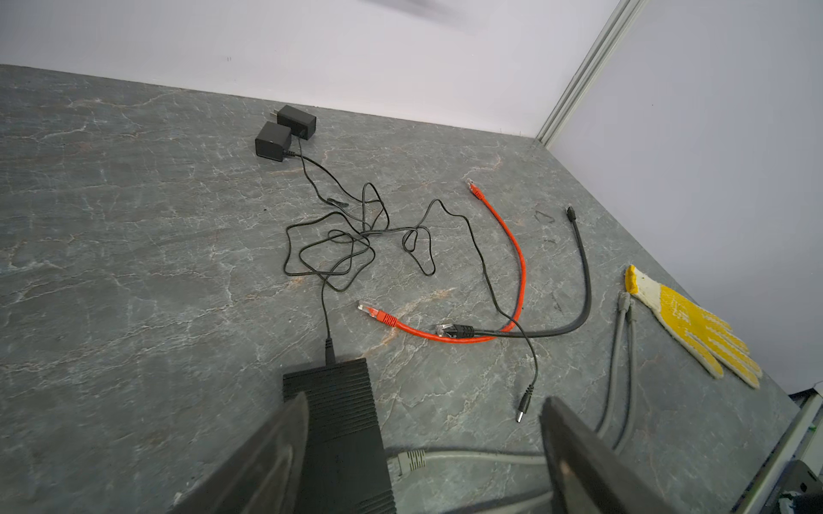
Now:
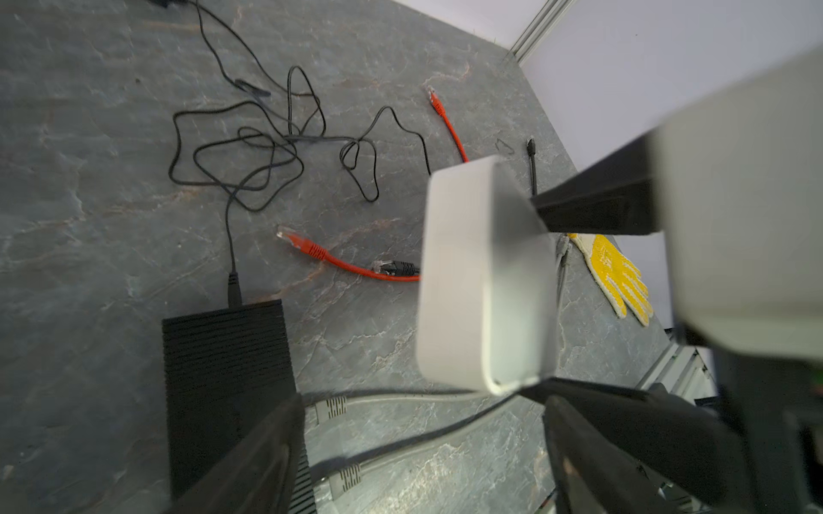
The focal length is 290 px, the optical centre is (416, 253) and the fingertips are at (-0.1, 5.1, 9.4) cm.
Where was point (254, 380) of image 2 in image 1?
[348, 427]
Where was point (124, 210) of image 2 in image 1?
[255, 297]
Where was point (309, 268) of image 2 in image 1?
[384, 334]
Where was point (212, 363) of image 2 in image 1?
[317, 411]
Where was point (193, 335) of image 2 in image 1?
[303, 387]
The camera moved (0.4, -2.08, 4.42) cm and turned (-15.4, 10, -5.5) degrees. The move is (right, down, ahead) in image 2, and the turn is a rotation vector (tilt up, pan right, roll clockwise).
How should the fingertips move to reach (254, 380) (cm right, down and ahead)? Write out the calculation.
Match in image 1: (348, 427)
Lens distortion: small, but non-square pixels can throw off triangulation
Depth by eye ≈ 18.1 cm
Right of the camera ≈ -10.1 cm
Down from the camera ≈ 7.4 cm
Offset = (right, down, depth) − fingertips = (-10.1, 7.4, 18.1) − (-0.1, 5.1, 9.4) = (-10.0, 2.3, 8.7) cm
Would closing now pinch that exact spot? no
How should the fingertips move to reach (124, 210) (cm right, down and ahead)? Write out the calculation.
Match in image 1: (255, 297)
Lens distortion: small
With the camera's turn undone = (255, 297) rotated by (15.4, -10, 5.5) degrees = (180, 199)
Parallax in x = 180 − 124 = 56 px
Pixels from centre = 180 − 416 = -236 px
Depth = (focal length × move right − pixels from centre × move ahead) / parallax = (290 × 0.4 − (-236) × 4.42) / 56 = (116 − (-1043.12)) / 56 = 1159.12 / 56 = 20.7 cm
Right of the camera ≈ -21.0 cm
Down from the camera ≈ -2.9 cm
Offset = (right, down, depth) − fingertips = (-21.0, -2.9, 20.7) − (-0.1, 5.1, 9.4) = (-20.9, -8.0, 11.3) cm
Would closing now pinch that exact spot? no
